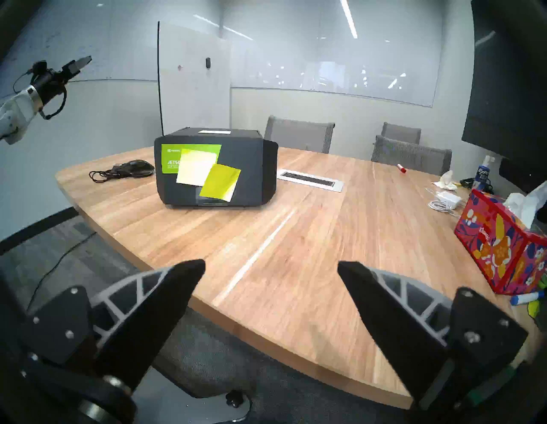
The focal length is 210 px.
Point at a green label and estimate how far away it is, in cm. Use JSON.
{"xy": [169, 150], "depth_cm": 43.6}
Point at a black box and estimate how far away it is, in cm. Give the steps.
Location: (246, 152)
Endpoints: (155, 166), (276, 167)
Apparent span = sqrt((276 - 155)^2 + (167 - 166)^2) = 121 px
Actual span: about 27.9 cm
Depth = focal length * actual span / apparent span = 210 * 27.9 / 121 = 48.4 cm
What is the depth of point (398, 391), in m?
0.161
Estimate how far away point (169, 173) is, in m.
0.442
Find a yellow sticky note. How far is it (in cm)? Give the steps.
Location: (221, 181)
Endpoints: (214, 198), (226, 165)
Apparent span = sqrt((226 - 214)^2 + (198 - 165)^2) = 35 px
Actual span: about 7.5 cm
Depth = focal length * actual span / apparent span = 210 * 7.5 / 35 = 45.0 cm
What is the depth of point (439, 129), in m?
2.153
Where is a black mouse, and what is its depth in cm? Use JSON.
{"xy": [137, 168], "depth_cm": 63.2}
